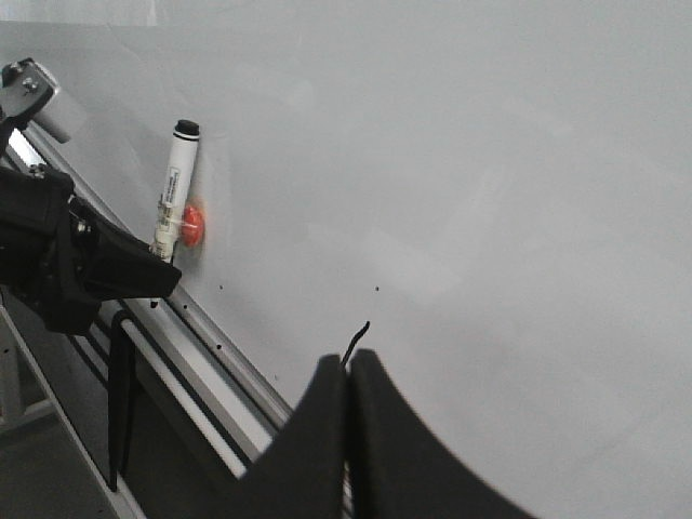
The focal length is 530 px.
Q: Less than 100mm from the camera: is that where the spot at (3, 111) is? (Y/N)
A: N
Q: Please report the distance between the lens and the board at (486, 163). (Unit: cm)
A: The depth is 20.6cm.
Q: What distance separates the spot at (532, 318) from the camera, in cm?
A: Depth: 20.7cm.
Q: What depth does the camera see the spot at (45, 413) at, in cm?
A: 120.4cm from the camera.
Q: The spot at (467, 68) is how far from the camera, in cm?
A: About 20.2cm from the camera.
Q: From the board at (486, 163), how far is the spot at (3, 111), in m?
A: Somewhere around 0.240m.
